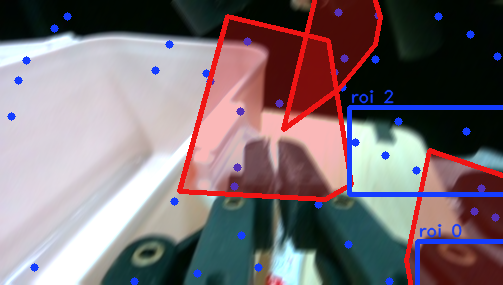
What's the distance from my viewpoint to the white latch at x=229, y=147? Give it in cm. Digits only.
9.4
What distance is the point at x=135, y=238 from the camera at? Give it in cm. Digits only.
7.4
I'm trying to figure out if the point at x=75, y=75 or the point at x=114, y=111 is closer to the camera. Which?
point at x=75, y=75
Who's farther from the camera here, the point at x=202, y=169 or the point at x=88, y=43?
point at x=88, y=43
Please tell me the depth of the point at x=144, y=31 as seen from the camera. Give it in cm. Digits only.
101.4
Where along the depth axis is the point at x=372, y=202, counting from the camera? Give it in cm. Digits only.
23.7
